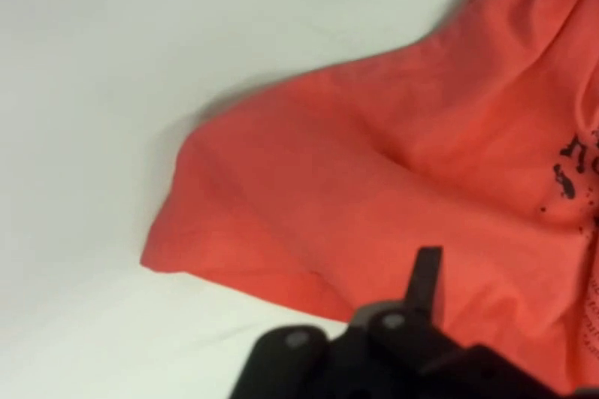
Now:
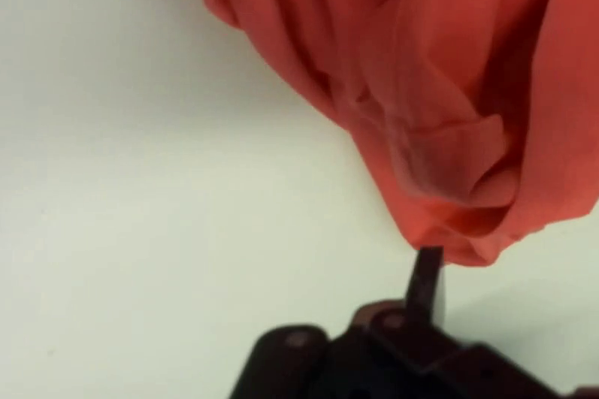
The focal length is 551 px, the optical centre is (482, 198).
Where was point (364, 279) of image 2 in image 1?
out of view
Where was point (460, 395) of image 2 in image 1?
on the gripper
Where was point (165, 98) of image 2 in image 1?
out of view
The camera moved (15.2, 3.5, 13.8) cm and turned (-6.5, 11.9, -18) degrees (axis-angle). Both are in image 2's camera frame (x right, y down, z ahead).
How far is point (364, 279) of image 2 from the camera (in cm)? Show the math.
Match in image 1: out of view, so can't triangulate
Estimated depth ≈ 26.3 cm
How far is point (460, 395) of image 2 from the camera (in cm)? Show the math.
Match in image 1: it moves with the camera, so can't triangulate
Estimated depth ≈ 8.7 cm
